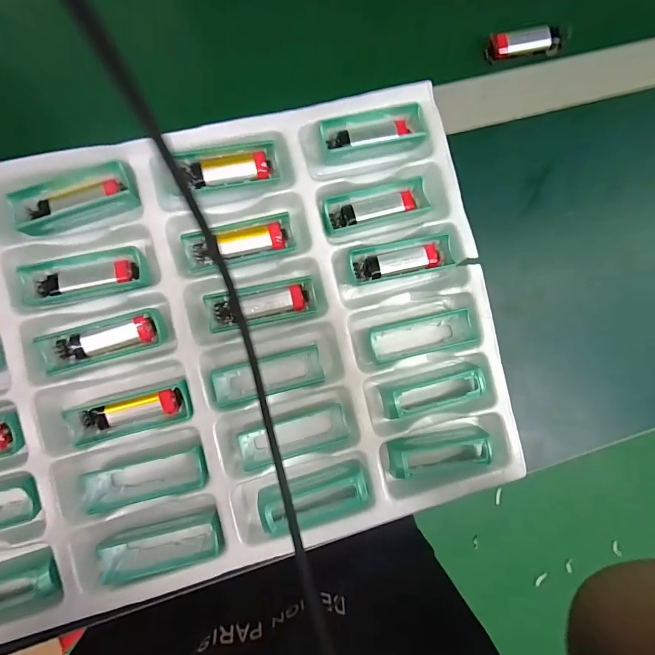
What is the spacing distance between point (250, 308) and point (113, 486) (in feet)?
0.55

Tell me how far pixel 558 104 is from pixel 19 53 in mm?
867

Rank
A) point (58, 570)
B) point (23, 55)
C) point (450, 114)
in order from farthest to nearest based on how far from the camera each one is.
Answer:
point (23, 55), point (450, 114), point (58, 570)

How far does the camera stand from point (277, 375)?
0.28 meters

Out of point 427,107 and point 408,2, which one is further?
point 408,2

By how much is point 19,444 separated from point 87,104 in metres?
0.82

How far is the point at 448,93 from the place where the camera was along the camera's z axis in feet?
1.02

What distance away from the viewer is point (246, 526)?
0.878 feet

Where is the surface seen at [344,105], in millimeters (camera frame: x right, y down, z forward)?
(14, -172, 279)

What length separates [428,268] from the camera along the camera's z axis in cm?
28.1

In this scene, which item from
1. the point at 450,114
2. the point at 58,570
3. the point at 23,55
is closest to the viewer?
the point at 58,570

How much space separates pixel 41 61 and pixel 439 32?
0.73 m

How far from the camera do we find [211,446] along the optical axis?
259 mm

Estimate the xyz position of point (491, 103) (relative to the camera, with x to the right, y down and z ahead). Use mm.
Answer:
(141, -193, 309)

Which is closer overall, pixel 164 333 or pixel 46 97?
pixel 164 333

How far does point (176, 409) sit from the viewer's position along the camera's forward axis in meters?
0.26

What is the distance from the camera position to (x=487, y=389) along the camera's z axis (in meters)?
0.28

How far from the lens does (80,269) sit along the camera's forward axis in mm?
256

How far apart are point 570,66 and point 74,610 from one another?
0.58 meters

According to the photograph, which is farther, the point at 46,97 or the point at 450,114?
the point at 46,97

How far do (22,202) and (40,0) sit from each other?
681 mm

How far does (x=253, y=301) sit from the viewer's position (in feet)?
0.87

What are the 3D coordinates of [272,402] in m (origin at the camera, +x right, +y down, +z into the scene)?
(-0.042, 0.057, 0.274)
